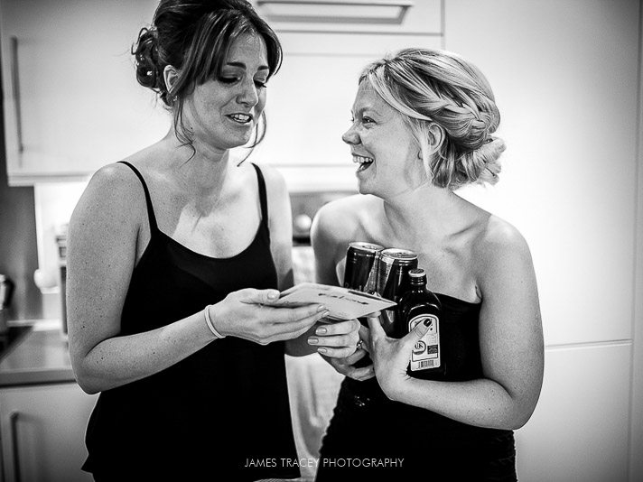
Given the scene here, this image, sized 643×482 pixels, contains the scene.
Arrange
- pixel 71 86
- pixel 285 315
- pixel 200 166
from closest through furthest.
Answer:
1. pixel 285 315
2. pixel 200 166
3. pixel 71 86

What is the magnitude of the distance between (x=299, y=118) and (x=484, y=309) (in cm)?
112

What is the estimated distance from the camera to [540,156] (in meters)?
1.92

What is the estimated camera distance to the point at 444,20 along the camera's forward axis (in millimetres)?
1897

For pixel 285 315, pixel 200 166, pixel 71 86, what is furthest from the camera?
pixel 71 86

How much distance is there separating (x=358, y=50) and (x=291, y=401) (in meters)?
1.16

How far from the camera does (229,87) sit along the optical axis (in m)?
1.01

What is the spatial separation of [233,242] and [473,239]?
1.47 ft

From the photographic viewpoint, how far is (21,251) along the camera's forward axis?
7.21 feet

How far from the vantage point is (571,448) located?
79.3 inches

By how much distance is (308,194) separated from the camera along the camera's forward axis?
2327mm

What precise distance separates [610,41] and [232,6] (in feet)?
4.71

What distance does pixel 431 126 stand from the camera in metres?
1.06

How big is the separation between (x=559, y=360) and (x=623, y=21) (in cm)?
115

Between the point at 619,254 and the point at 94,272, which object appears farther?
the point at 619,254

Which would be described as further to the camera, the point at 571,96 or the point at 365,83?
the point at 571,96

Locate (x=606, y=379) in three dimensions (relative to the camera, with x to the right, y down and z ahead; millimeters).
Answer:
(997, 485, 2021)

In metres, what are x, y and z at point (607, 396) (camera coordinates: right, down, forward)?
(1.00, 0.55, 2.02)

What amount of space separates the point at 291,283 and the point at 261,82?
42 centimetres

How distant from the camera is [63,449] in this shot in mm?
1721

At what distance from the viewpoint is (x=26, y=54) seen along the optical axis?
1.79 m

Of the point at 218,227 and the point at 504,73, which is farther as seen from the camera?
the point at 504,73

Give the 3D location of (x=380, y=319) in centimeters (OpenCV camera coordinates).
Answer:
(11, 14, 104)
